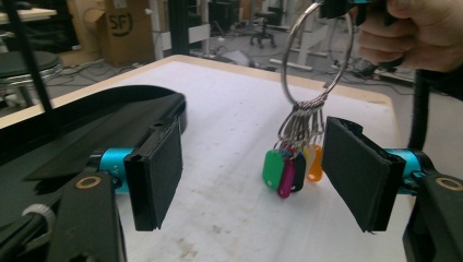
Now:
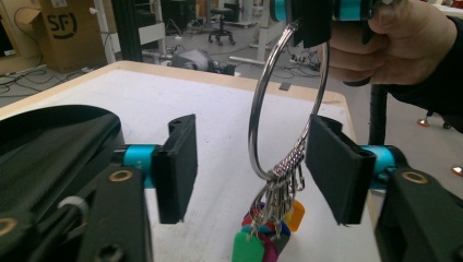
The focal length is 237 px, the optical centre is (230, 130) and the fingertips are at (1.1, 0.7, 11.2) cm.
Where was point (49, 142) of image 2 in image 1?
[127, 115]
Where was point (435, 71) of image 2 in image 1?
out of view
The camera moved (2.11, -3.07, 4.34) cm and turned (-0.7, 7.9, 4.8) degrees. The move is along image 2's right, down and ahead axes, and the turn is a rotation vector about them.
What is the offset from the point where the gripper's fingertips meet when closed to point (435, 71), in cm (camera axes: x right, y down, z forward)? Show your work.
Same point in image 1: out of view, so can't triangulate
Depth ≈ 21.5 cm
Right of the camera ≈ 18.8 cm
Down from the camera ≈ -5.4 cm
From the fingertips = (right, down, depth) - fingertips = (18.8, -5.4, 21.5) - (1.1, 0.7, 11.2) = (17.7, -6.1, 10.3) cm
Is that point where the fingertips would close? no
